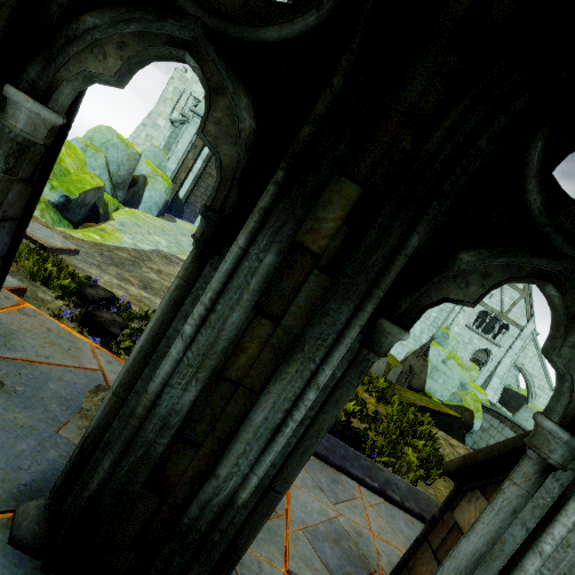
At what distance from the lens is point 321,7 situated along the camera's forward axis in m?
1.73

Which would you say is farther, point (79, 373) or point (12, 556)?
point (79, 373)

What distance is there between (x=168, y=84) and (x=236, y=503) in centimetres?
5374

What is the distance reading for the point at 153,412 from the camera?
195cm

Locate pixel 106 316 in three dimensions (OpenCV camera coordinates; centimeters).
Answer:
(-254, 40, 510)

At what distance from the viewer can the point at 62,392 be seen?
3.34 meters

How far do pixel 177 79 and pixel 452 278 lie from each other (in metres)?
53.3

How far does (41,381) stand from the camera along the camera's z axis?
3323 mm

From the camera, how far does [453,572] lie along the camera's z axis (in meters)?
2.17

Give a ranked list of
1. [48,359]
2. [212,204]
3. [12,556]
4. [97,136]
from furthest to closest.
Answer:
[97,136] → [48,359] → [12,556] → [212,204]

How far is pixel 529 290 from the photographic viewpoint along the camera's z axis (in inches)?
1141

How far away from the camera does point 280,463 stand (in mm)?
2097

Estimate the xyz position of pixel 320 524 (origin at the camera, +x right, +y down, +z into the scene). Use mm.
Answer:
(333, 2411, 3799)

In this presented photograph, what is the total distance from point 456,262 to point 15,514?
9.48ft

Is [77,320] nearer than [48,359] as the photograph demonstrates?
No

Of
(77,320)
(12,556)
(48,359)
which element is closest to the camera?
(12,556)

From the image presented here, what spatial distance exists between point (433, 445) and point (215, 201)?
723 centimetres

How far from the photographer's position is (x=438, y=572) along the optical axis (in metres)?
2.22

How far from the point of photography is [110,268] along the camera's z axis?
26.7 ft

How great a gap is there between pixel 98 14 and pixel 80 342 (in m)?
3.48

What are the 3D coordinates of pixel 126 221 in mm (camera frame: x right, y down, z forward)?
(-6052, -2493, 13538)

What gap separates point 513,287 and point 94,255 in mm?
30422

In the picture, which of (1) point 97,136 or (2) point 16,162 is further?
(1) point 97,136
